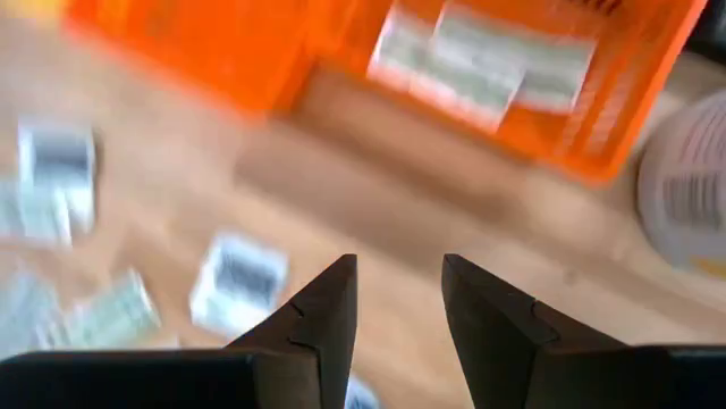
**For this image, determine the depth of the surface at <515, 123>. [cm] Number only.**
21.5

**Taking 44 cm as the threshold, is the surface at <246, 265> beyond it from the camera? (yes/no)**
no

**Give me the depth of the surface at <169, 222>. [cm] Number only.**
22.9

**Can you measure the surface at <472, 169> to the surface at <695, 315> (cm)? Number only.**
15.9

**Checking: how far is the surface at <472, 169> from my camera right now (cm)? Number only.**
22.0

**Say whether the surface at <490, 240> is located less than 14 cm from the camera that shot this. (yes/no)**
no

**Say the depth of the surface at <286, 191>. [cm] Number only.**
22.5

**At what distance from the camera does the surface at <695, 315> appear (cm)? Number only.**
21.7

